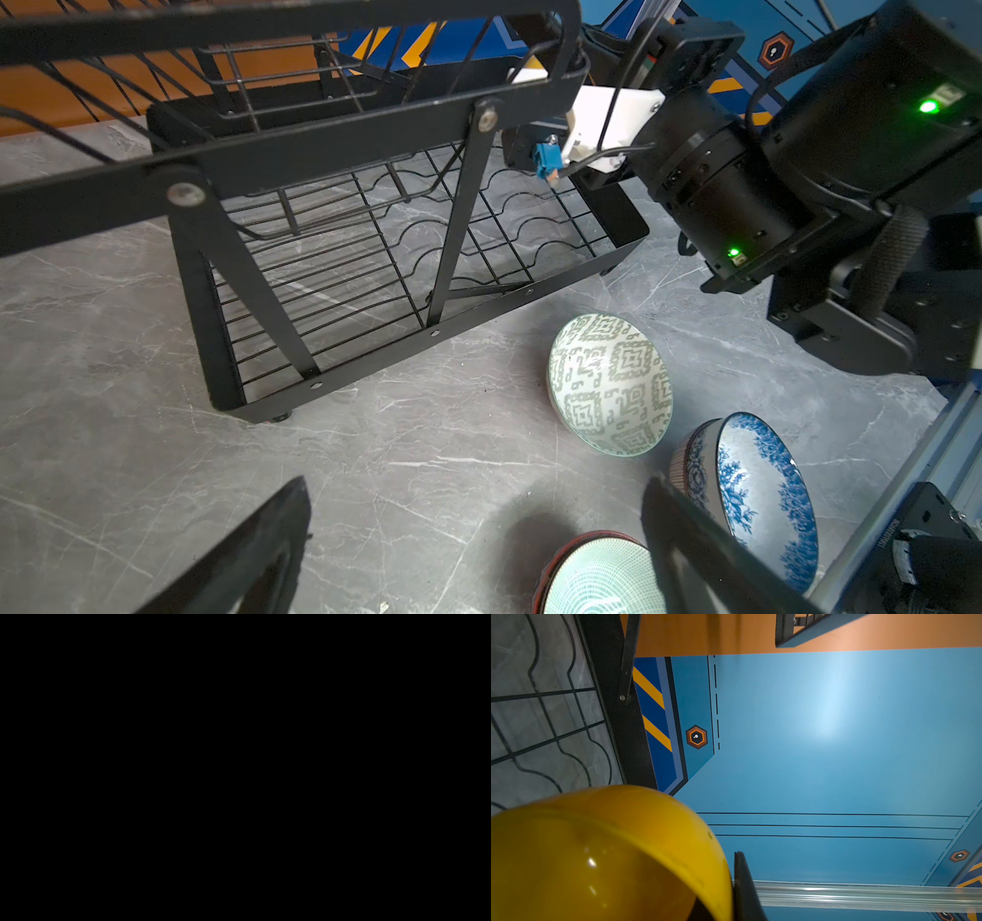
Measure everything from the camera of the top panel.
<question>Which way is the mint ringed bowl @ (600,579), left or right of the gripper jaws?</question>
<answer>I'm going with right.</answer>
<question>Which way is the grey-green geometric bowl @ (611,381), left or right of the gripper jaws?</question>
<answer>I'm going with right.</answer>
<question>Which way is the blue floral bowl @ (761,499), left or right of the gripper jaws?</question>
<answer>I'm going with right.</answer>
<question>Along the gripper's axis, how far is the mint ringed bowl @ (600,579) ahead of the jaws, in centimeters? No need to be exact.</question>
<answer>That'd be 8 centimeters.</answer>
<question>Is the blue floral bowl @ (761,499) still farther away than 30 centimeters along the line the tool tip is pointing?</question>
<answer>no</answer>
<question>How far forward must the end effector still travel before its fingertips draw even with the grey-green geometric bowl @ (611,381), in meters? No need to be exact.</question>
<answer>0.22 meters.</answer>
